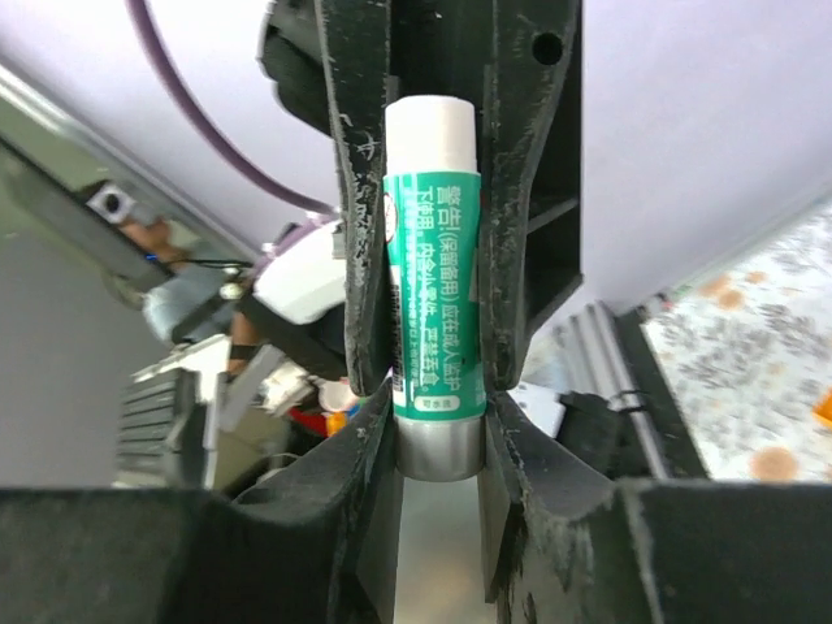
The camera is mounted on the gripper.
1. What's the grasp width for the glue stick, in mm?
About 16 mm.
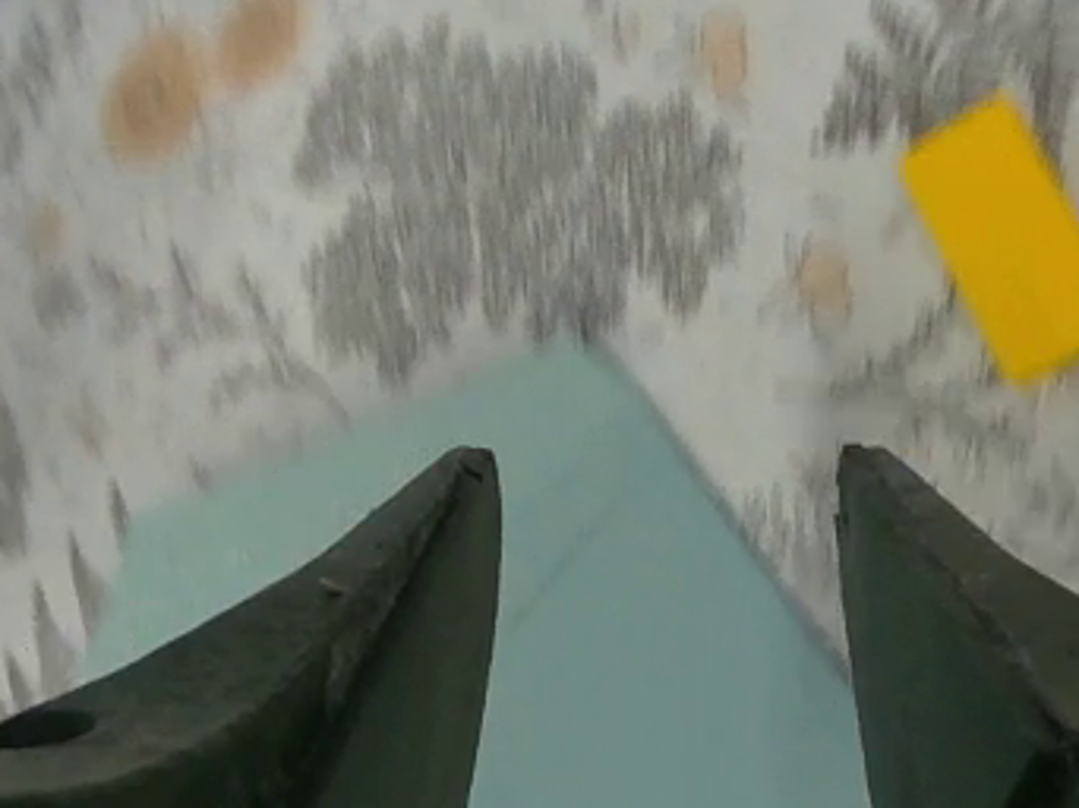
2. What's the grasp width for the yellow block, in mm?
About 24 mm.
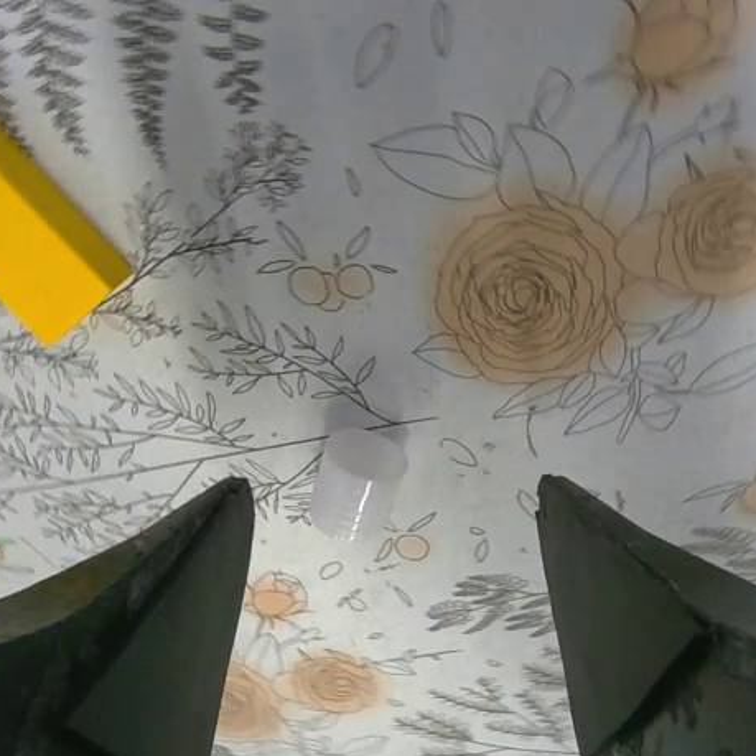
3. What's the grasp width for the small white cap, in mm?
About 20 mm.
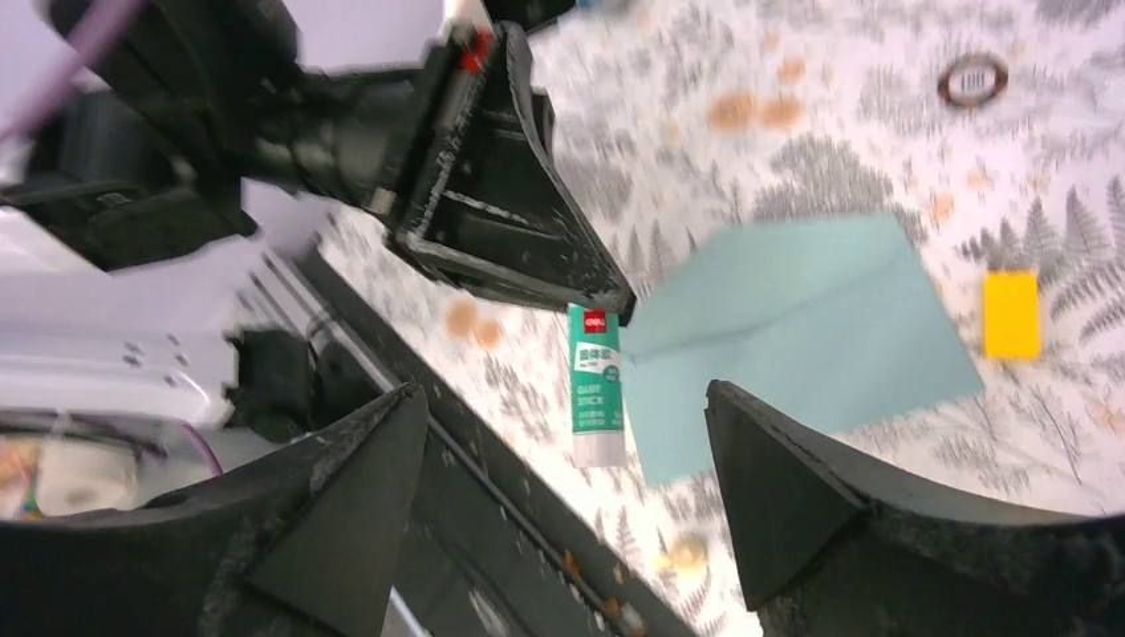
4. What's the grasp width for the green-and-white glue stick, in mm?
About 18 mm.
